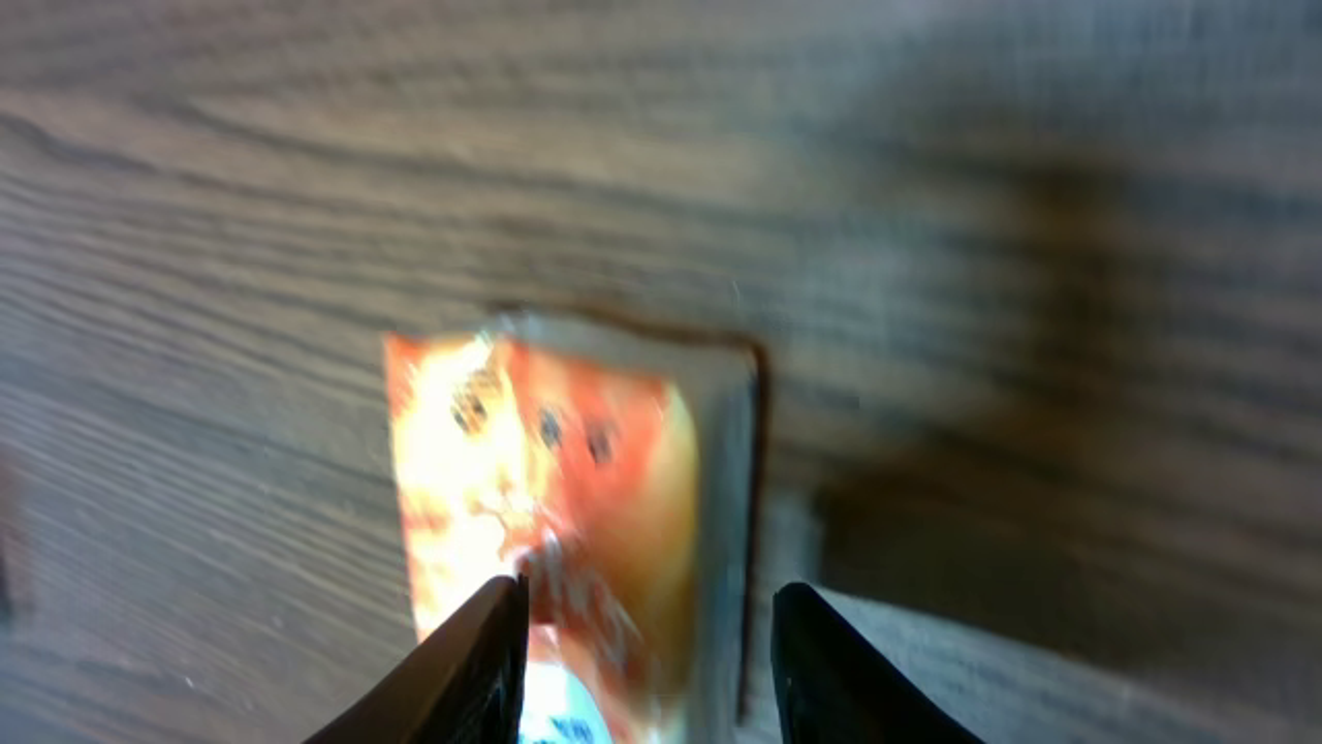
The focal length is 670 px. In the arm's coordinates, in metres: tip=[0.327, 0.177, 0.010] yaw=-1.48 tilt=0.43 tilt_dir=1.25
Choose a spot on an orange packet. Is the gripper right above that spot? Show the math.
Orange packet: at (600, 507)
Going straight down, the gripper lands at: (670, 591)
Error right in the picture ≈ -0.012 m
Error up in the picture ≈ 0.011 m
Picture right, in the arm's axes = (cos(yaw), sin(yaw)) = (cos(-1.48), sin(-1.48)) = (0.091, -0.996)
Picture up, in the arm's axes = (-sin(yaw), cos(yaw)) = (0.996, 0.091)
Move = error right × picture right + error up × picture up = -0.012 × (0.091, -0.996) + 0.011 × (0.996, 0.091) = (0.010, 0.013) m
Goal = tip + move = (0.327, 0.177) + (0.010, 0.013) = (0.337, 0.190) m
Distance to move = √(0.010² + 0.013²) = 0.016 m
Lined up (within 0.02 m)? 0.016 < 0.02, so yes
